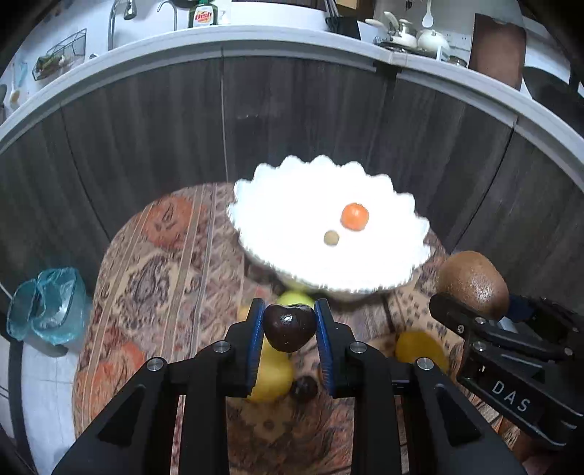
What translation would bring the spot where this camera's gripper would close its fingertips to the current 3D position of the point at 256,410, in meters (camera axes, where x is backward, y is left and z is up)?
(-0.042, 0.031, -0.120)

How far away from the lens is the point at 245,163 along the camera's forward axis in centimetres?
53.6

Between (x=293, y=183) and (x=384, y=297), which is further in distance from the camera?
(x=293, y=183)

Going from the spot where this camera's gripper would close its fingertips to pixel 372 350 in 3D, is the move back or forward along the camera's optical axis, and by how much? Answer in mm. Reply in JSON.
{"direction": "back", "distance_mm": 58}

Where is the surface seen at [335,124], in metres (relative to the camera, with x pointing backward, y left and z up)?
(-0.531, -0.126, 0.333)

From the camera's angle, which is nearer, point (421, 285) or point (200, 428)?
point (200, 428)

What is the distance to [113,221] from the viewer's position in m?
0.487

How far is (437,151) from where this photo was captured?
1.309 feet

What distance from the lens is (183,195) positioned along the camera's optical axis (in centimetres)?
39.6

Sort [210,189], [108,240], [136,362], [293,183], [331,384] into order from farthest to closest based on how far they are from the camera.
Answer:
[108,240]
[210,189]
[293,183]
[136,362]
[331,384]

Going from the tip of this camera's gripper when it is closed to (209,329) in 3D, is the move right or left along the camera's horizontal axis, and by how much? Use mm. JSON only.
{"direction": "left", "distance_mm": 88}

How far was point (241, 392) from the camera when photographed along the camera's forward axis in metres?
0.062

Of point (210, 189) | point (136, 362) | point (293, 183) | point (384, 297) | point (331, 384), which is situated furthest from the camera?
point (210, 189)

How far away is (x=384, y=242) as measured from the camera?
330 mm

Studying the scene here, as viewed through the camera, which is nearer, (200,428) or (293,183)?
(200,428)

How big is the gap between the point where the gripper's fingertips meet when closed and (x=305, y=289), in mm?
94

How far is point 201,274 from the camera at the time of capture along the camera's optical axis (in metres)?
0.277

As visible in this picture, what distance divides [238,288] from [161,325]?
0.349 feet

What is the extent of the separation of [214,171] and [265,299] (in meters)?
0.396

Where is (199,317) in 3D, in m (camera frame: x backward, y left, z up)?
(-0.235, 0.103, -0.080)

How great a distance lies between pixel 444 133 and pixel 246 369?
1.808ft

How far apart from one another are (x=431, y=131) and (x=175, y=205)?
57.8 cm

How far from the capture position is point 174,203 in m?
0.377

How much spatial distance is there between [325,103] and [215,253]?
0.457m

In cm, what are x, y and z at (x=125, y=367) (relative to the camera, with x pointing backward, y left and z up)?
(-17.4, 18.3, -13.3)

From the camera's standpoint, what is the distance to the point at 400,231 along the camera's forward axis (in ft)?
1.053

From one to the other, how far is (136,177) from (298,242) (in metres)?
0.438
